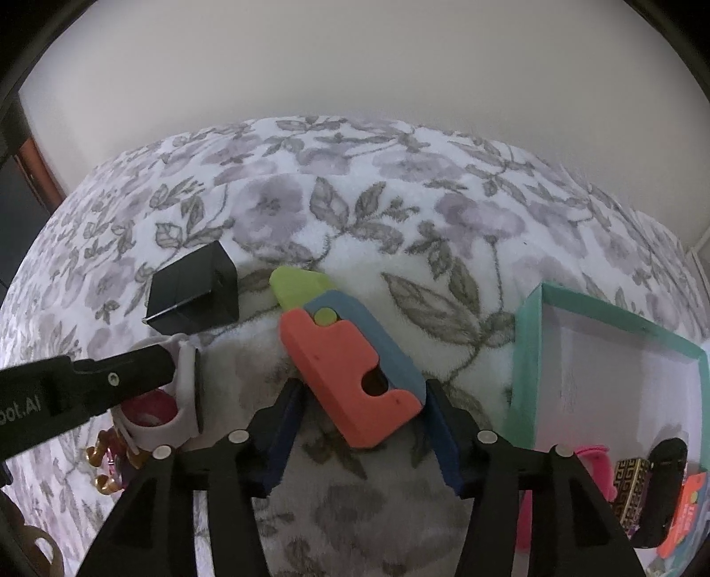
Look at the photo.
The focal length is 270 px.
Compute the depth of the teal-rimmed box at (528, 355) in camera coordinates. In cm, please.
10.7

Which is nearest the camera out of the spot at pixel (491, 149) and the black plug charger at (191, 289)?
black plug charger at (191, 289)

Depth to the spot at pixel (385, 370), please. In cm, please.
10.8

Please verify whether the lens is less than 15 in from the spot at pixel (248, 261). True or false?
true

